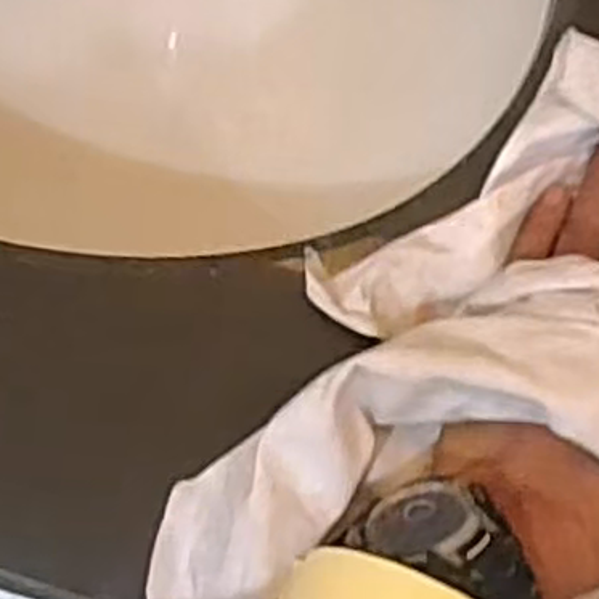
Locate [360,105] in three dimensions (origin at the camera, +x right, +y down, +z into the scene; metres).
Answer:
(0.038, -0.119, 0.667)

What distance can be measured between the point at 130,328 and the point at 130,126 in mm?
118

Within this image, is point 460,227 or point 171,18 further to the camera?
point 171,18

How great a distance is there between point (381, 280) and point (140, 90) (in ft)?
0.924

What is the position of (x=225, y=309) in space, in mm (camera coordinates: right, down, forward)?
(-44, 6, 660)

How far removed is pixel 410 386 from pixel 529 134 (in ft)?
0.389

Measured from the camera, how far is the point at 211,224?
65.1 cm

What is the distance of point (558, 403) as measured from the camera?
358 millimetres

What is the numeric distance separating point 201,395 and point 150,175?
135mm

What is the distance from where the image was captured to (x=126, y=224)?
0.636 metres

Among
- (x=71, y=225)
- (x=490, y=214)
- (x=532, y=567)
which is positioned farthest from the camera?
(x=71, y=225)

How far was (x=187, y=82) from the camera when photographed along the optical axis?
25.70 inches

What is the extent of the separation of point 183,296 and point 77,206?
81mm

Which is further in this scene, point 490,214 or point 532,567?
point 490,214

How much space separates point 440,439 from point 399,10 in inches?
12.89

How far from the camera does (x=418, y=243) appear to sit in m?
0.423

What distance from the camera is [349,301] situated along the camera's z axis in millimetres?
414

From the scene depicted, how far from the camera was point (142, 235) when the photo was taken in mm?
637

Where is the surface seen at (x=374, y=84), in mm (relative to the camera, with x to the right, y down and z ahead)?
(46, -132, 665)

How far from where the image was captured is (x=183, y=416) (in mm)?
661

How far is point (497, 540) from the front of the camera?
354mm

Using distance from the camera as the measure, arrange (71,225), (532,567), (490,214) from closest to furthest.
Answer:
(532,567), (490,214), (71,225)

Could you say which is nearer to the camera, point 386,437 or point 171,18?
point 386,437
